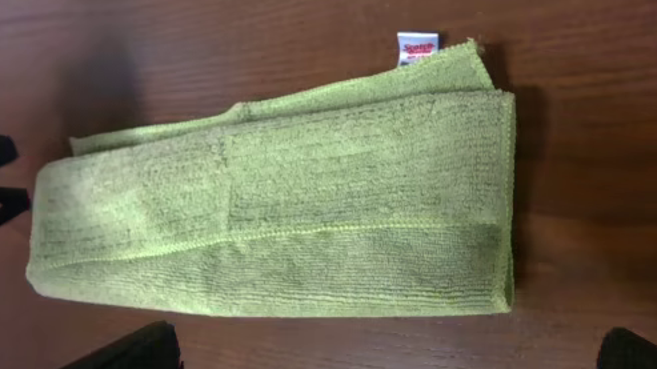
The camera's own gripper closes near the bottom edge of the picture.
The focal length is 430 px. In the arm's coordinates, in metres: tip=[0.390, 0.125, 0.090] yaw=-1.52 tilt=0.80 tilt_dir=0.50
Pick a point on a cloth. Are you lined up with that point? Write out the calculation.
Cloth: pixel (313, 204)
Spot straight below the gripper: (482, 344)
Error right in the picture ~ -0.072 m
Error up in the picture ~ 0.063 m
Picture right, in the arm's axes = (cos(yaw), sin(yaw)) = (cos(-1.52), sin(-1.52)) = (0.051, -0.999)
Picture up, in the arm's axes = (-sin(yaw), cos(yaw)) = (0.999, 0.051)
Move = error right * picture right + error up * picture up = -0.072 * (0.051, -0.999) + 0.063 * (0.999, 0.051) = (0.059, 0.075) m
Goal = tip + move = (0.390, 0.125) + (0.059, 0.075) = (0.449, 0.200) m
Distance to move = sqrt(0.059**2 + 0.075**2) = 0.095 m
Lined up (within 0.02 m)? 0.095 >= 0.02, so no
